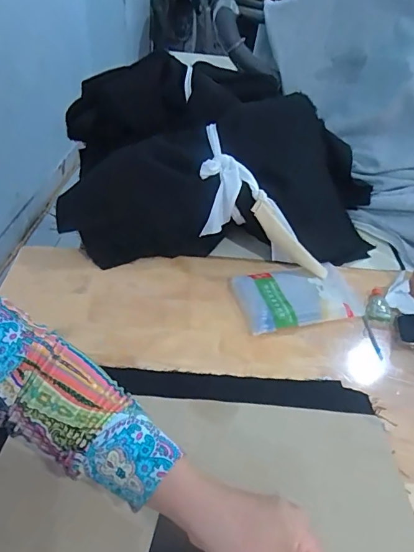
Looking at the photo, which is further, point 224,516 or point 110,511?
point 110,511

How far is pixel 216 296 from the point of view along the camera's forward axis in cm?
63.7

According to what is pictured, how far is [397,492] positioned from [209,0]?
106.4 centimetres

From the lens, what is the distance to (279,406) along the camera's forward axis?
0.504 metres

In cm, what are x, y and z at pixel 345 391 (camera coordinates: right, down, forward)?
(16.8, 14.1, 53.7)

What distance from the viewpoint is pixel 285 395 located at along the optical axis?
521mm

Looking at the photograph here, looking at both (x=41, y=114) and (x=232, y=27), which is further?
(x=41, y=114)

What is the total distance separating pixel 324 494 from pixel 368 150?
62.9cm

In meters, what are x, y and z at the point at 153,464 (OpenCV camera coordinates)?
(-0.042, 0.146, 0.342)

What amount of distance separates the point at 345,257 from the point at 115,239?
37.3cm

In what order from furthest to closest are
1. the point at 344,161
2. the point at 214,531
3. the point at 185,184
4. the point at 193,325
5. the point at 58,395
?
the point at 344,161, the point at 185,184, the point at 193,325, the point at 58,395, the point at 214,531

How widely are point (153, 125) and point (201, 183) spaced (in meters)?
0.165

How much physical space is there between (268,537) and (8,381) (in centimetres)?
23.1

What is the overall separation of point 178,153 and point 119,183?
0.334ft

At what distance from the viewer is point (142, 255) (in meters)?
0.680

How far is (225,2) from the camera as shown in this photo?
3.073 ft

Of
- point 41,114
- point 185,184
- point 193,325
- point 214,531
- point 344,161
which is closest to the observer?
point 214,531

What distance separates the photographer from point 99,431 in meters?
0.352

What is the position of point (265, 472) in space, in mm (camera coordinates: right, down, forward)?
(60, 199, 449)

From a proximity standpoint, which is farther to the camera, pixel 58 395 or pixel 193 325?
pixel 193 325

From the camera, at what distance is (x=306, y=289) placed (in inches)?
25.38

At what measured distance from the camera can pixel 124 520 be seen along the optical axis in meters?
0.397

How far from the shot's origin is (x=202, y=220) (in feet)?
2.242
